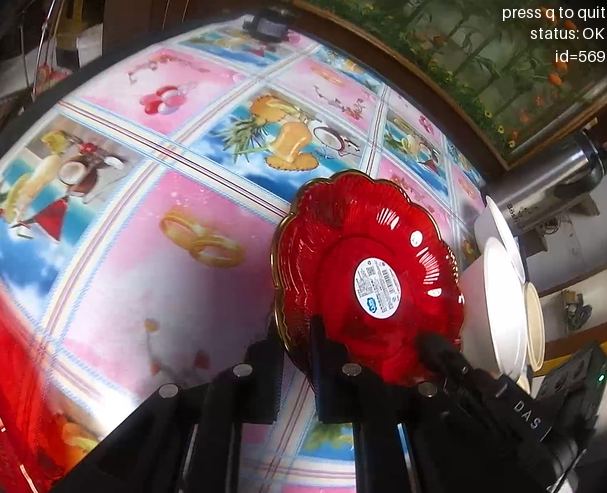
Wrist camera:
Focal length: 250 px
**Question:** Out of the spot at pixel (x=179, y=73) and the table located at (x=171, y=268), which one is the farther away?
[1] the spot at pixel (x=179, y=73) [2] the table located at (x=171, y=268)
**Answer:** 1

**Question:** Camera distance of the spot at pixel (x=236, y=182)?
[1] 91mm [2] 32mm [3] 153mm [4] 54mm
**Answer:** 3

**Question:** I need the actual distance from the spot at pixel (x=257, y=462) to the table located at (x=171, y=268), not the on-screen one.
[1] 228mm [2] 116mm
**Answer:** 2

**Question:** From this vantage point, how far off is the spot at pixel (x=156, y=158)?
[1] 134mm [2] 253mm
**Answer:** 1

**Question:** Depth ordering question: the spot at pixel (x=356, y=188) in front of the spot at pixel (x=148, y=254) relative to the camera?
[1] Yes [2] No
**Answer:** 2

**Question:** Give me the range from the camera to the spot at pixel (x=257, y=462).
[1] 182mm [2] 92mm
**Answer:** 2

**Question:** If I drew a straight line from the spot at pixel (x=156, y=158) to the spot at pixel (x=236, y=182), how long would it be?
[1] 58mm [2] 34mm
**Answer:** 1

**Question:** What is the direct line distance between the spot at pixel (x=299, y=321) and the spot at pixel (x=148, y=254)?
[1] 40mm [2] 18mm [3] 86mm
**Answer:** 3

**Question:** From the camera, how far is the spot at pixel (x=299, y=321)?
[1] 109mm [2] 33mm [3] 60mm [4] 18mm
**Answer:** 1

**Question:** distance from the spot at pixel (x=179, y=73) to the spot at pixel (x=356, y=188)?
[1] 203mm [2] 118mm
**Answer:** 1

